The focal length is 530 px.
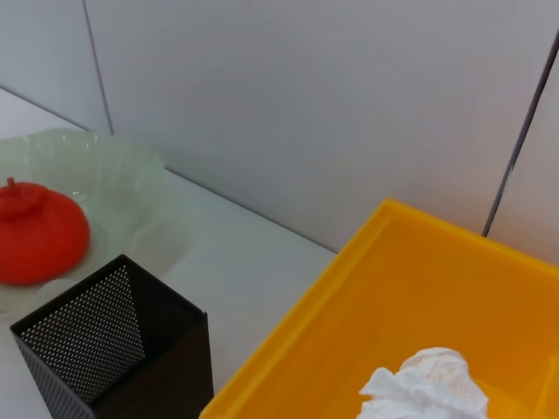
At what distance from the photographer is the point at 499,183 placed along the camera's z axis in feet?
1.131

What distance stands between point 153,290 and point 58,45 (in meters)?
0.370

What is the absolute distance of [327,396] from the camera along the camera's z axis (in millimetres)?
353

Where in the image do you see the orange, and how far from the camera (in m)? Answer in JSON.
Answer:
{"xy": [39, 236], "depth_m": 0.413}

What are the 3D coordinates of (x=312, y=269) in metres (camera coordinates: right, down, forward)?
(0.023, 0.051, 0.457)

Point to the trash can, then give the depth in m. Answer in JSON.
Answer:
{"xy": [349, 322], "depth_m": 0.331}

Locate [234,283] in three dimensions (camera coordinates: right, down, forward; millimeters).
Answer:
(-43, 61, 441)

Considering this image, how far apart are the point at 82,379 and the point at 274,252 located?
0.642 ft

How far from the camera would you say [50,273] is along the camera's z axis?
42.3cm

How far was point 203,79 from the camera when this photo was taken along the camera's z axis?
45.4 centimetres

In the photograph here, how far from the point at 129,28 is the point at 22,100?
10.42 inches

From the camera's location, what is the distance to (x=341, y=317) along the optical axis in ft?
1.028

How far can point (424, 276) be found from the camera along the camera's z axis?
0.354 m

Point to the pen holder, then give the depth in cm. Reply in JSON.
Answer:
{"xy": [113, 349], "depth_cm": 33.9}

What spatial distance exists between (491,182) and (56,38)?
453 millimetres

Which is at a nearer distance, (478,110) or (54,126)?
(478,110)

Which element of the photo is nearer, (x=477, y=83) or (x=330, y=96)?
(x=477, y=83)

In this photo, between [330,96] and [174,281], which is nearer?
[330,96]

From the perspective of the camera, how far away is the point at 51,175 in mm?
505

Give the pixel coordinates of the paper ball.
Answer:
[428,385]

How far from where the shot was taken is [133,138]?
56.8 cm
